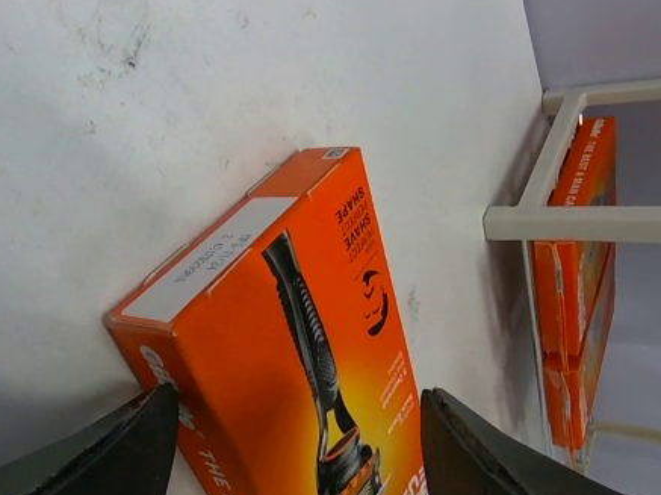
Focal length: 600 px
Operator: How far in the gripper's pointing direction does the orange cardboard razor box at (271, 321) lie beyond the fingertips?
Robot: 2.4 cm
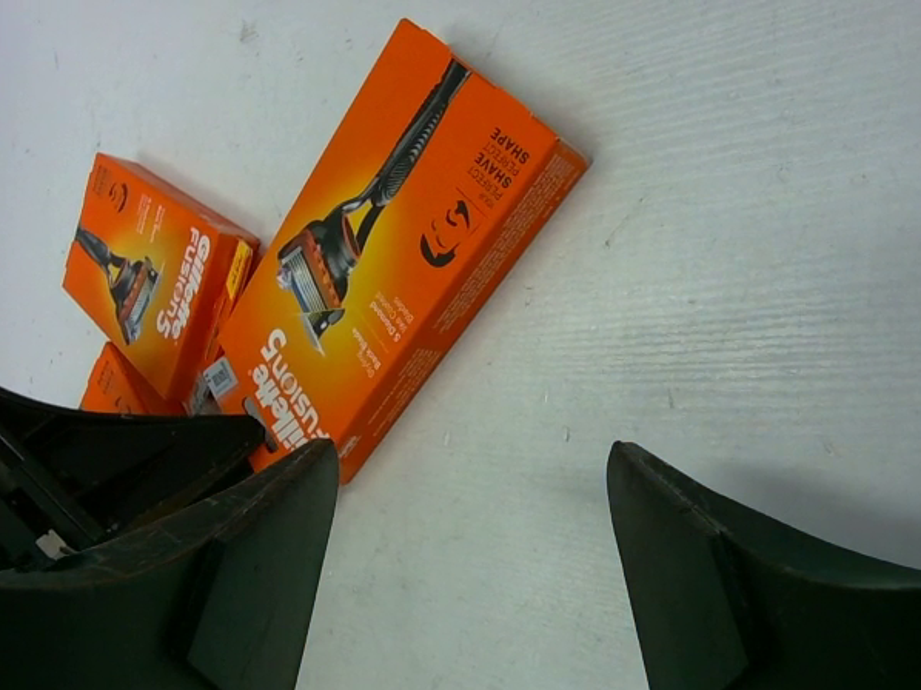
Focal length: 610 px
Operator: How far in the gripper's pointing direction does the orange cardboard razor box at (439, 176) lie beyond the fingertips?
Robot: 11.6 cm
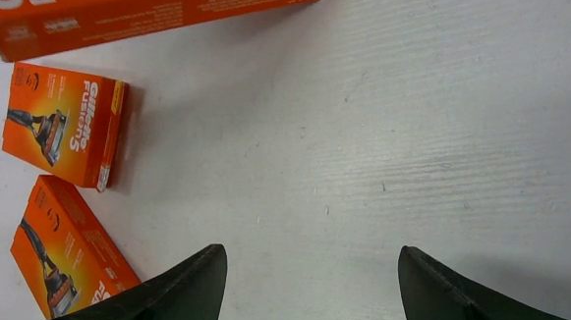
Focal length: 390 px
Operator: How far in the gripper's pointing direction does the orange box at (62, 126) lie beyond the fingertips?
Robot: 20.2 cm
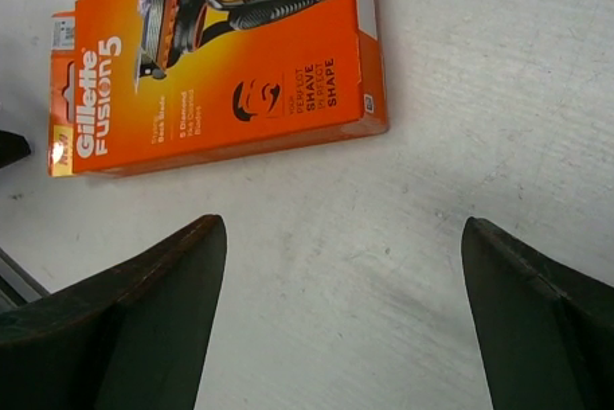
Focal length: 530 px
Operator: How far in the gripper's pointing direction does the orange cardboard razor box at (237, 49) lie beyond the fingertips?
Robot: 10.6 cm
